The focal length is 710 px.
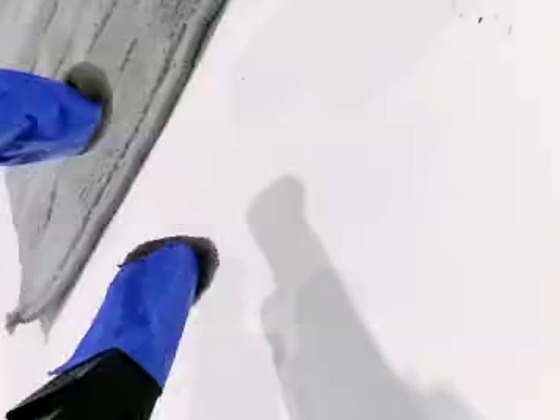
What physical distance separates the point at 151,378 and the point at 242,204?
0.05 m

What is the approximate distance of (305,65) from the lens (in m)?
0.14

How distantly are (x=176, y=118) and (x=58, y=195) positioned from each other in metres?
0.07

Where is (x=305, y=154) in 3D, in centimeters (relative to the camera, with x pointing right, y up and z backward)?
(0.5, 1.1, -13.6)

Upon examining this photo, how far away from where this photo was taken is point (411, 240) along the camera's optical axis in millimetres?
115

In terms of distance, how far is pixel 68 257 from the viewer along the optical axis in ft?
0.70

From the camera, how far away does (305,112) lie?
137 mm

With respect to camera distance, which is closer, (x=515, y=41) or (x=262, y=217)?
(x=515, y=41)

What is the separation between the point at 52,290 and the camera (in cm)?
22.4

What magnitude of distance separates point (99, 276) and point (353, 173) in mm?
102

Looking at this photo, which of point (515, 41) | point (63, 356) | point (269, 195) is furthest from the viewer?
point (63, 356)

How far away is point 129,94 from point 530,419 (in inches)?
5.24

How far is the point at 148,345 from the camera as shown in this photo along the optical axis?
108mm

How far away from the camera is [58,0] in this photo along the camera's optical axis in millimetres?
245

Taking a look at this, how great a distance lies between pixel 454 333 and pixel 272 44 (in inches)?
2.81

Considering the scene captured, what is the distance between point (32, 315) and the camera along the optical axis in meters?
0.24

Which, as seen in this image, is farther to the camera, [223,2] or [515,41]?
[223,2]

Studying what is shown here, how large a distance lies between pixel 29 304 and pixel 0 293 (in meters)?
0.03

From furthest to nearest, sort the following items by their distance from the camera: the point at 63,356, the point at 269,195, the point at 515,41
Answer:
the point at 63,356
the point at 269,195
the point at 515,41

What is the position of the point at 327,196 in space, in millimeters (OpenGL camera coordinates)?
(9, 2, -131)

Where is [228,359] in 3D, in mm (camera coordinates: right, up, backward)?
(-11, -31, -150)

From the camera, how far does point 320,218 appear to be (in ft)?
0.43
